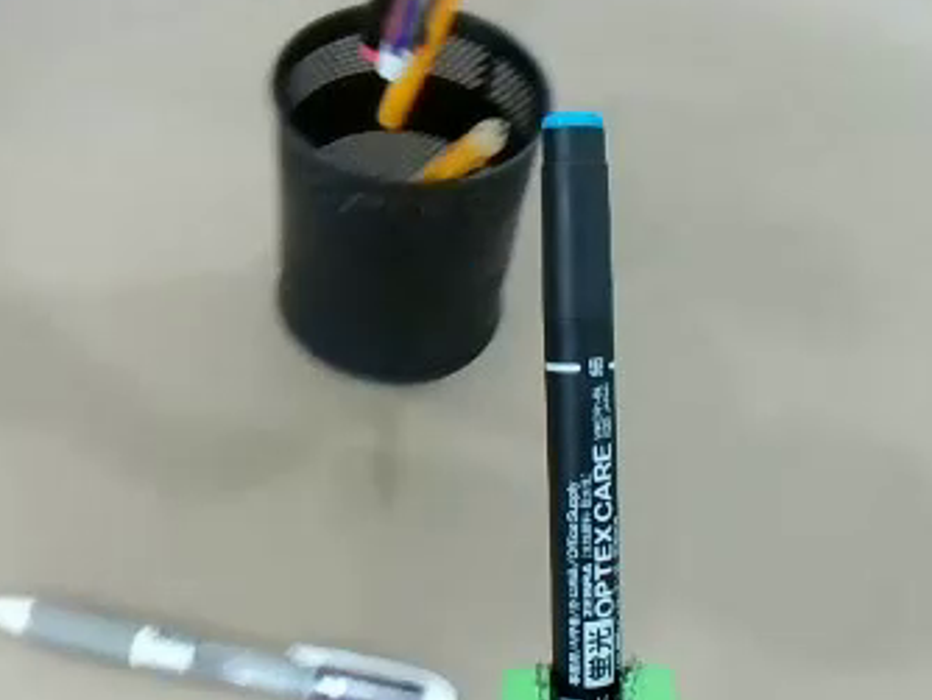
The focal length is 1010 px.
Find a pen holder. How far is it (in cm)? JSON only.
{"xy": [394, 263], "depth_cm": 28.9}
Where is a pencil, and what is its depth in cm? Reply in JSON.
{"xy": [486, 138], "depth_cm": 28.5}
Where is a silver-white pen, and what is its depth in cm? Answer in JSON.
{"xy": [406, 695], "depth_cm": 28.3}
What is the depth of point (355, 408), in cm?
33.2
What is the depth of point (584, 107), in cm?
42.6
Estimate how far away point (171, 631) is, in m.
0.283
